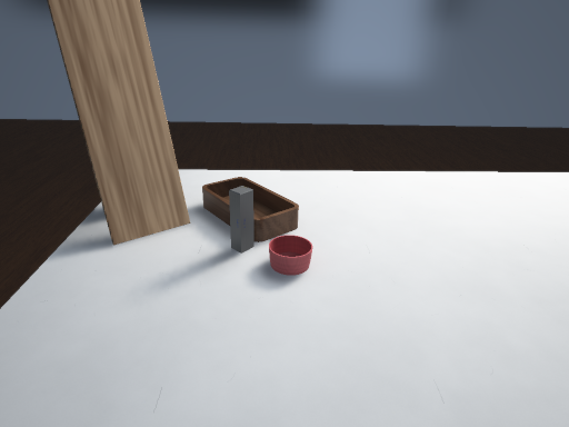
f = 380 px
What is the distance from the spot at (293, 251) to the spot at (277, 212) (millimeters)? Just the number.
47

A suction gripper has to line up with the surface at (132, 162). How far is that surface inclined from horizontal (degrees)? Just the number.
71

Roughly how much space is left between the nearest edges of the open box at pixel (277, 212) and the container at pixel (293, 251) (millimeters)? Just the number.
28

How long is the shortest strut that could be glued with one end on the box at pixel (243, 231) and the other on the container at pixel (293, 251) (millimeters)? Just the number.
25

